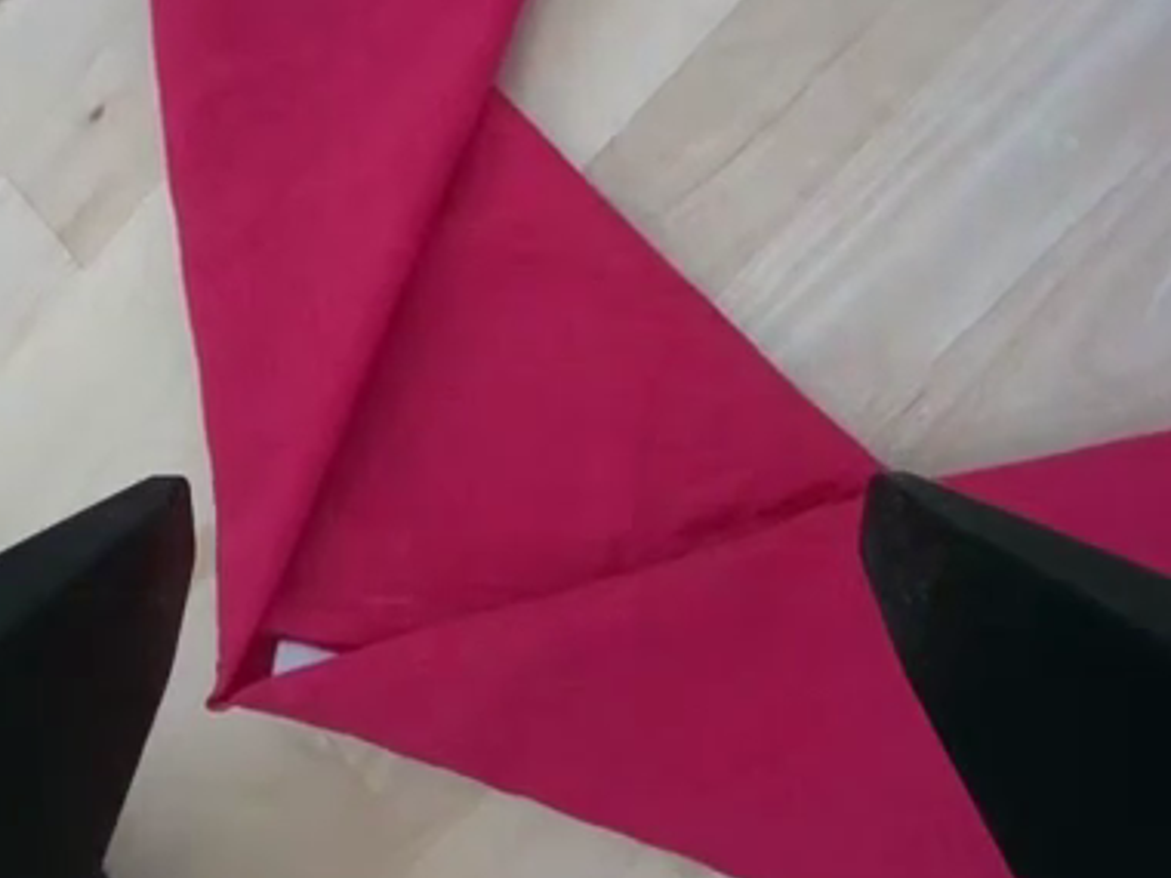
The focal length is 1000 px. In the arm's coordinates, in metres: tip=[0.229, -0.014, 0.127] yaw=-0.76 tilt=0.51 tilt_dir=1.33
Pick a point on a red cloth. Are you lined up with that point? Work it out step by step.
Red cloth: at (543, 488)
Spot straight below the gripper: (644, 483)
Offset right in the image ≈ -0.025 m
Offset up in the image ≈ -0.001 m
Image right, in the arm's axes = (cos(yaw), sin(yaw)) = (cos(-0.76), sin(-0.76)) = (0.725, -0.689)
Image up, in the arm's axes = (-sin(yaw), cos(yaw)) = (0.689, 0.725)
Move = offset right × image right + offset up × image up = -0.025 × (0.725, -0.689) + (-0.001) × (0.689, 0.725) = (-0.019, 0.017) m
Goal = tip + move = (0.229, -0.014) + (-0.019, 0.017) = (0.210, 0.003) m
Distance to move = √((-0.019)² + 0.017²) = 0.025 m
Lined up (within 0.02 m)? 0.025 ≥ 0.02, so no
